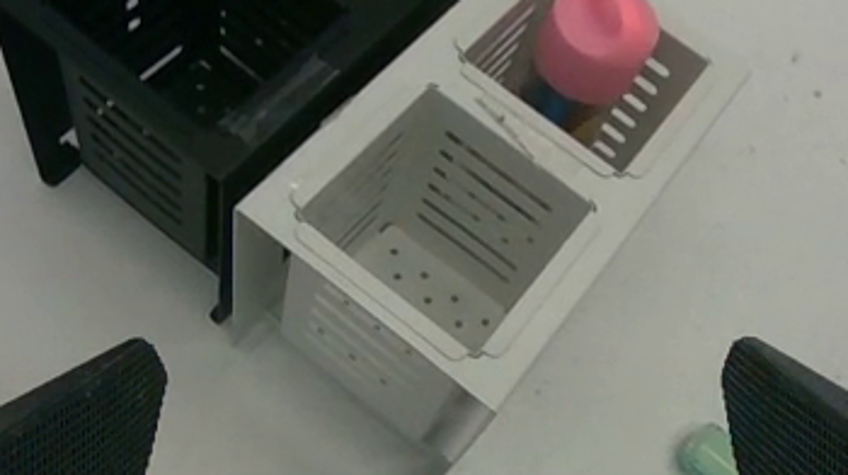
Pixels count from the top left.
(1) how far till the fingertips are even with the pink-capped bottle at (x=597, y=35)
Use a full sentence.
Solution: The remaining forward travel before the fingers are even with the pink-capped bottle at (x=597, y=35) is 20.8cm.
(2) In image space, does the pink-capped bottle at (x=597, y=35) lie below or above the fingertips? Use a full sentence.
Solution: The pink-capped bottle at (x=597, y=35) appears above the fingertips in the picture.
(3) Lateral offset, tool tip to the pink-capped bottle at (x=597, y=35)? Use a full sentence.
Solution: Measured sideways from the fingers, the position of the pink-capped bottle at (x=597, y=35) is 5.2cm right.
